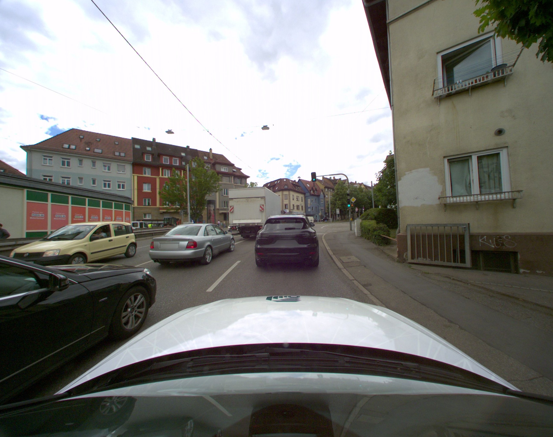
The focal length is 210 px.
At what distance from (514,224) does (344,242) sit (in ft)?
20.3

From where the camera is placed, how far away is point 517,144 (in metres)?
4.98

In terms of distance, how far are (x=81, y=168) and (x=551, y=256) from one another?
55288mm

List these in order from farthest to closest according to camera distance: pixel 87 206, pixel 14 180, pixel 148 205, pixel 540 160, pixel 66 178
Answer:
pixel 148 205 → pixel 66 178 → pixel 87 206 → pixel 14 180 → pixel 540 160

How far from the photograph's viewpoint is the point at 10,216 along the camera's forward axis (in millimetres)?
10328

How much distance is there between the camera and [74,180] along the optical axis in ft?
123

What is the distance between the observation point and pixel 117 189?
41.4 metres

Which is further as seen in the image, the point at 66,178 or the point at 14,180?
the point at 66,178

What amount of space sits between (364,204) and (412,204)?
6638 cm

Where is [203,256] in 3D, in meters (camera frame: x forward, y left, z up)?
(6.67, 2.49, -1.25)

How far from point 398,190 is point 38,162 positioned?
176ft

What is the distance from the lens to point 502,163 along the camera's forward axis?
514 cm

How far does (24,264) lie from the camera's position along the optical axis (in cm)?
173

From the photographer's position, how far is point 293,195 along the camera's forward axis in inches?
2824

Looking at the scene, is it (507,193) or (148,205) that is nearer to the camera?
(507,193)

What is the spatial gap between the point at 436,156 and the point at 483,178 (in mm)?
1210

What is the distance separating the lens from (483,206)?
209 inches

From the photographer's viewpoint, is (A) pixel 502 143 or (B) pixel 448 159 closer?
(A) pixel 502 143

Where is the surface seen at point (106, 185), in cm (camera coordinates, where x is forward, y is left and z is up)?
(4057, 3400, 613)

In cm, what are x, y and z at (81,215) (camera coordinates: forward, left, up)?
(1403, 1348, 12)

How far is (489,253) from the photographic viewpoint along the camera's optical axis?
527 centimetres

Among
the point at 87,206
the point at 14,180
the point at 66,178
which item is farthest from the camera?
the point at 66,178

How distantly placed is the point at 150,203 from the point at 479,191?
51.6m
